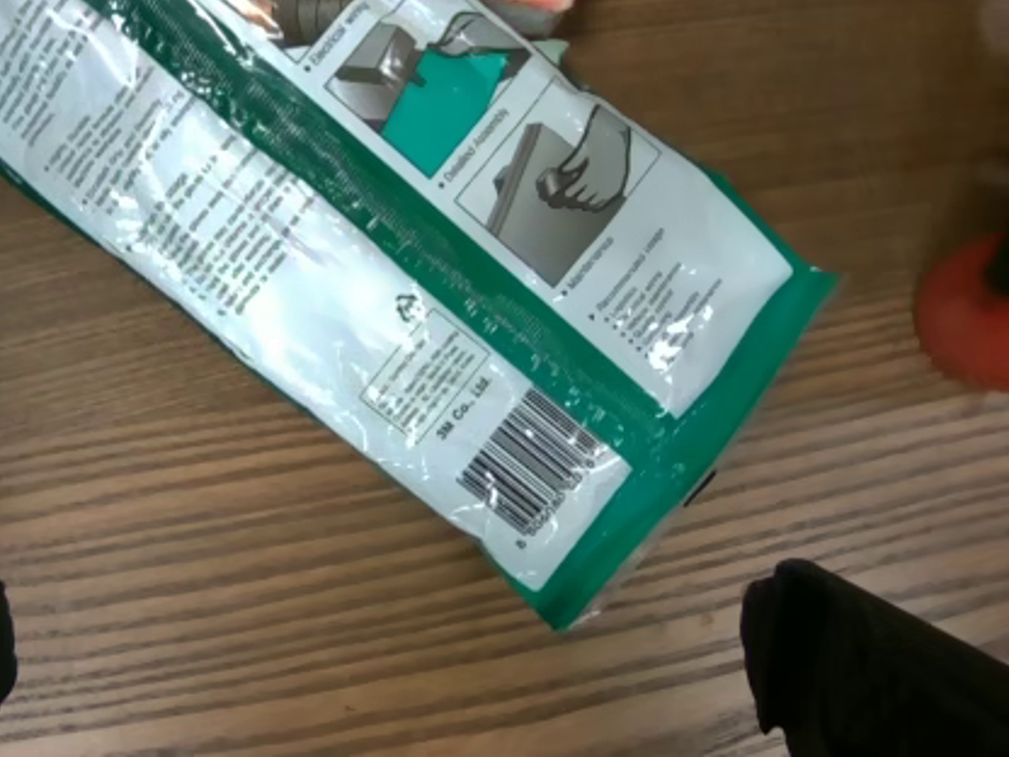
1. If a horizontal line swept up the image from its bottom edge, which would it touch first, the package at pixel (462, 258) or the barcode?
the barcode
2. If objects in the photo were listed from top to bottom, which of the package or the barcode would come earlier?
the package
